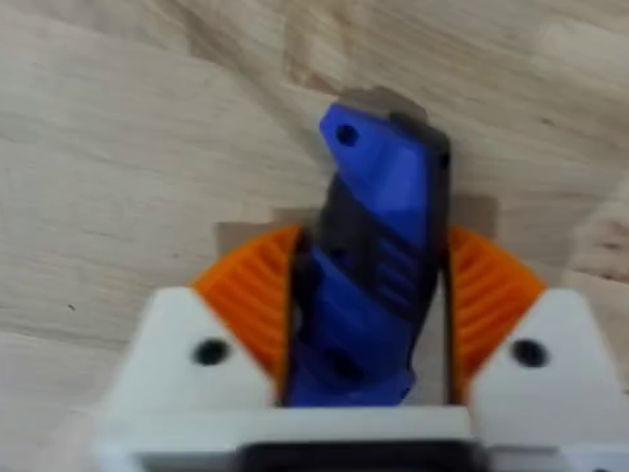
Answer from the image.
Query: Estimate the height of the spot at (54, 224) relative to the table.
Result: About 0.000 m.
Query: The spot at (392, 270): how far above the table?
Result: About 0.056 m.
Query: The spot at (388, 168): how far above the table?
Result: About 0.050 m.
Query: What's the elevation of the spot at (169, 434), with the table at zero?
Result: About 0.118 m.
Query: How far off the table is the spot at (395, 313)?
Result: About 0.057 m.
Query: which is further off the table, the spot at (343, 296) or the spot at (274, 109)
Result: The spot at (343, 296).
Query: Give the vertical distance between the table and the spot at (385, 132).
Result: About 0.047 m.
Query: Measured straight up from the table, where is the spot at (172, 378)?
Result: About 0.101 m.
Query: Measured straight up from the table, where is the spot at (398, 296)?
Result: About 0.057 m.
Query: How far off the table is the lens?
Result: About 0.187 m.
